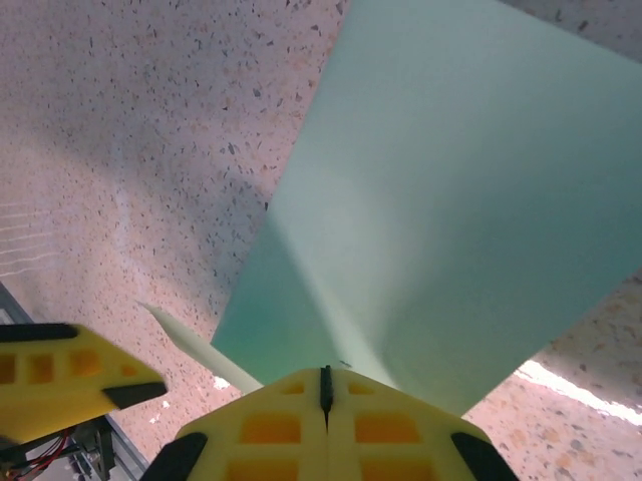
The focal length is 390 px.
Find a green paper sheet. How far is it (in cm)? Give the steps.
Pixel: (455, 210)
Opposite edges: (291, 156), (612, 288)
Size in pixels = sqrt((612 - 291)**2 + (288 - 156)**2) = 347 px
Actual size ~ 10.1 cm
Depth = focal length * actual size / size in pixels = 390 * 10.1 / 347 = 11.4 cm
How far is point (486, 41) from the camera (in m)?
0.09
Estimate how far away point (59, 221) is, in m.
0.33
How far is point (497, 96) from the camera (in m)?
0.09
